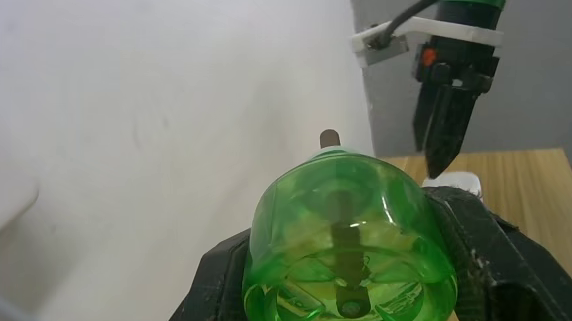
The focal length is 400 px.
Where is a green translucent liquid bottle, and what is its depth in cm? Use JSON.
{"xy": [350, 284], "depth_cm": 8.2}
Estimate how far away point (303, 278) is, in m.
0.079
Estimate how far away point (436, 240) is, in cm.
7.8
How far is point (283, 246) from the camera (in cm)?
7.6
